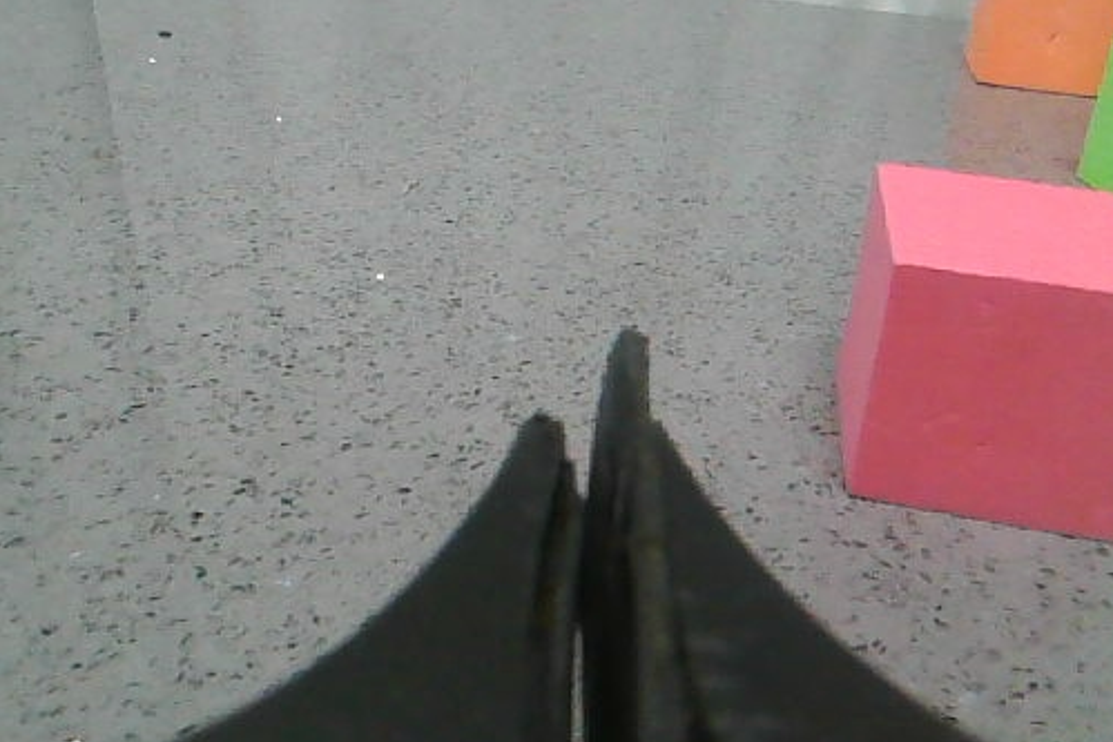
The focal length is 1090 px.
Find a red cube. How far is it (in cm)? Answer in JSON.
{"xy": [1015, 330], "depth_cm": 22.8}
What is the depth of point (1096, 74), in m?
0.567
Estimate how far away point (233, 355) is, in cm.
28.5
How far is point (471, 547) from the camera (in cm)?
8.5
